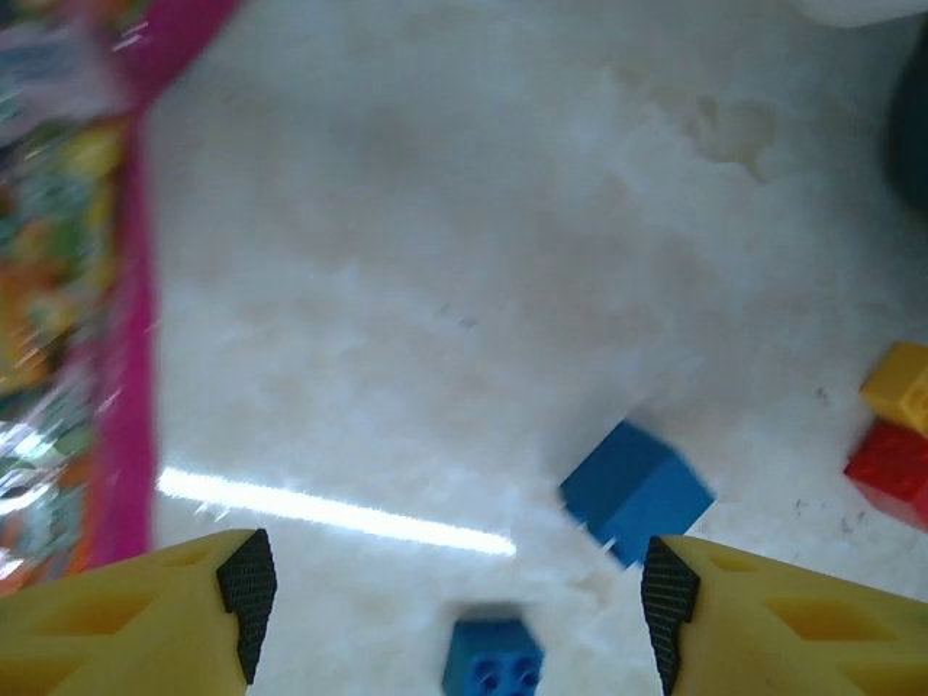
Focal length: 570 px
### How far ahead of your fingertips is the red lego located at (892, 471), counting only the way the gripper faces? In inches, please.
Something like 5.5 in.

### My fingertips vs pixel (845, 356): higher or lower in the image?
In the image, the fingertips appear lower than pixel (845, 356).

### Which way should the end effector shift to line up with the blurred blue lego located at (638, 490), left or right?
Easy: right.

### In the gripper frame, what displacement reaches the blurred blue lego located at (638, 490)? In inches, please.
Using the gripper's own axes, the move from the fingertips to the blurred blue lego located at (638, 490) is 2.5 in right, 2.3 in down and 3.5 in forward.

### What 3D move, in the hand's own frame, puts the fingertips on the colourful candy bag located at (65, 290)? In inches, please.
Move the gripper 3.7 in left, 1.1 in up and 2.2 in forward.

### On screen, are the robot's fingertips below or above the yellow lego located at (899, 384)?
In the picture, the robot's fingertips are below the yellow lego located at (899, 384).

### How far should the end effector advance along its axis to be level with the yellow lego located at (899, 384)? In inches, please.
6.2 in or so.

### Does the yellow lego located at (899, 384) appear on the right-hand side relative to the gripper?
Yes

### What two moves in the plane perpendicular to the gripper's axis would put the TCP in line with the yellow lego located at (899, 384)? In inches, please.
The sideways and vertical offset from the gripper's axis to the yellow lego located at (899, 384) is 7.9 in right and 2.1 in down.

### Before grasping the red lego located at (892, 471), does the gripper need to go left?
No

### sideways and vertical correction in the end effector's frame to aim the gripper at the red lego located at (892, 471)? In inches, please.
Aligning the claw with the red lego located at (892, 471) in the end effector's frame takes 7.8 in right and 3.6 in down.

